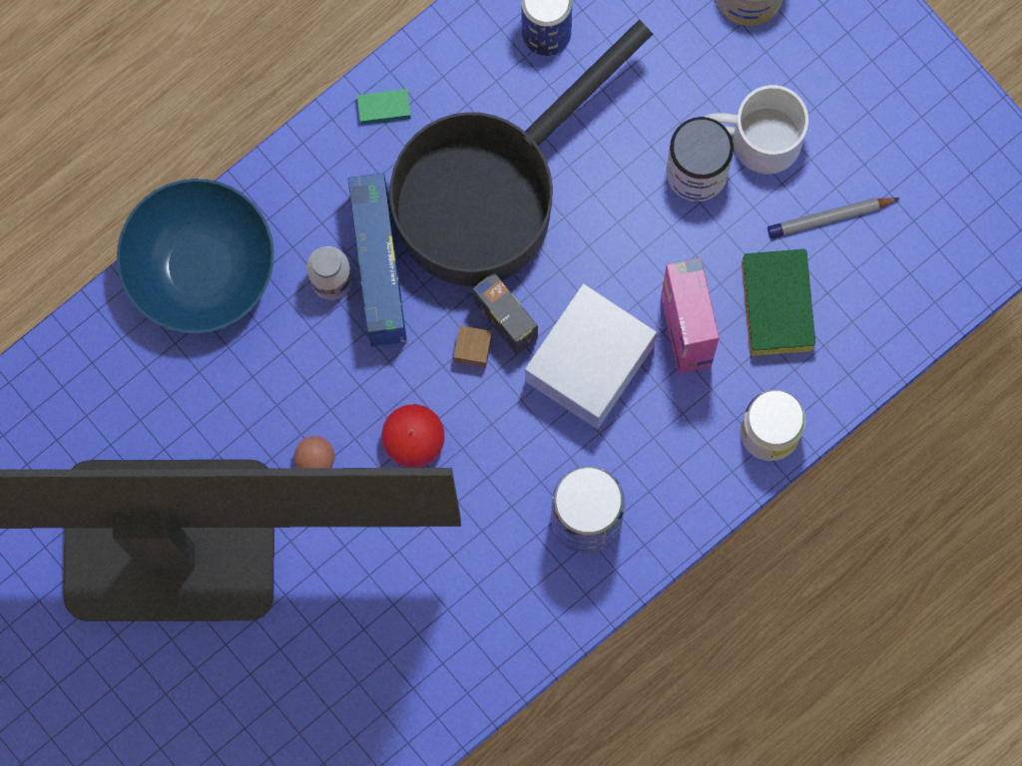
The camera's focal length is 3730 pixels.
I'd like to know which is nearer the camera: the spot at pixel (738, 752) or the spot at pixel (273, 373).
spot at pixel (273, 373)
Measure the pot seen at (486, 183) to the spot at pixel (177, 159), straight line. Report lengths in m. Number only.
1.05
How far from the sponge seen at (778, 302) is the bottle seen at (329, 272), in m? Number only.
0.47
